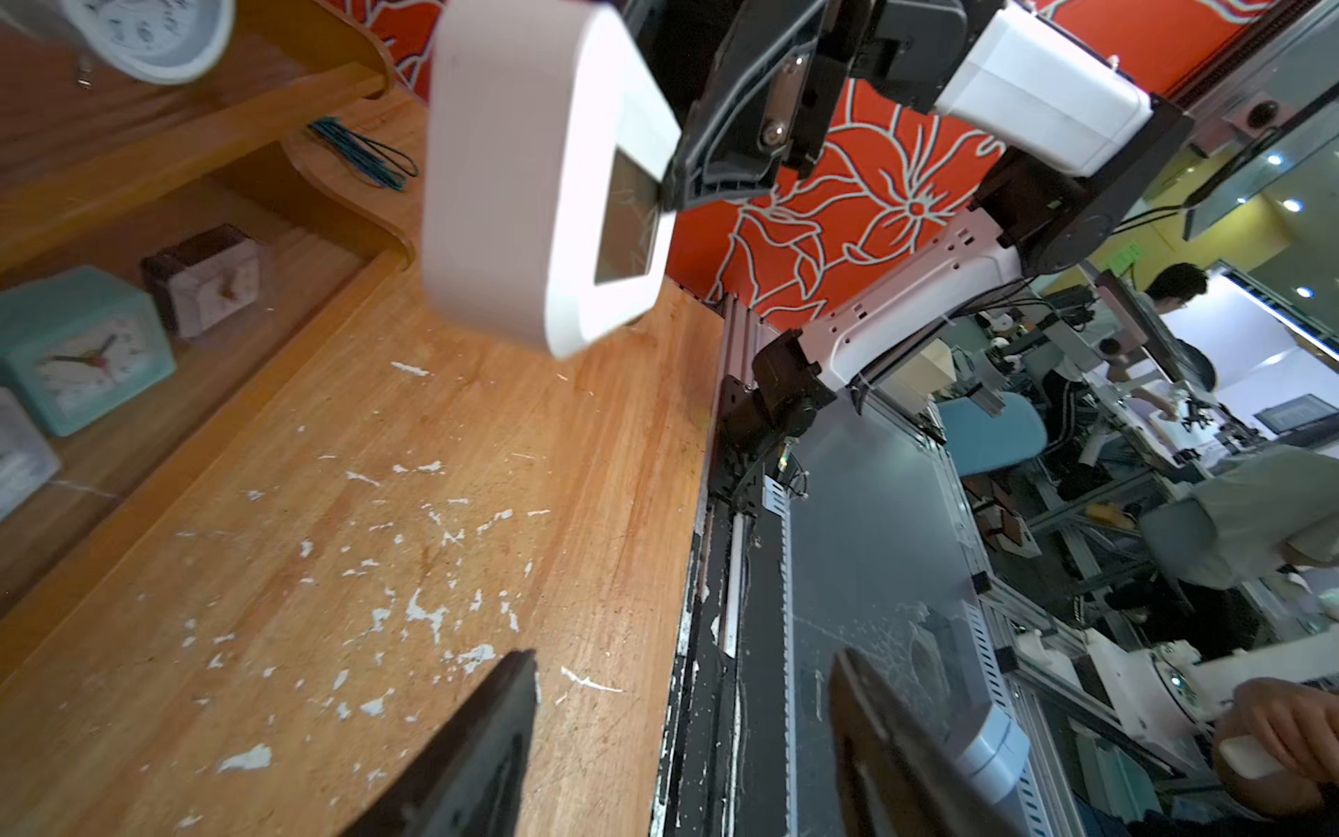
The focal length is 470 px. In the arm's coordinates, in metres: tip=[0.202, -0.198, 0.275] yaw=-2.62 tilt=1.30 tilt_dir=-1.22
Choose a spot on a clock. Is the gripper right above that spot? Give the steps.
Clock: at (160, 39)
Spot straight below the gripper: (424, 814)
Offset right in the image ≈ -0.241 m
Offset up in the image ≈ 0.242 m
Image right, in the arm's axes = (cos(yaw), sin(yaw)) = (cos(-2.62), sin(-2.62)) = (-0.867, -0.498)
Image up, in the arm's axes = (-sin(yaw), cos(yaw)) = (0.498, -0.867)
Move = offset right · image right + offset up · image up = -0.241 · (-0.867, -0.498) + 0.242 · (0.498, -0.867) = (0.329, -0.090) m
New position = tip + move = (0.202, -0.198) + (0.329, -0.090) = (0.531, -0.288) m
Length of the move = √(0.329² + (-0.090)²) = 0.341 m
Lined up (within 0.02 m)? 0.341 ≥ 0.02, so no
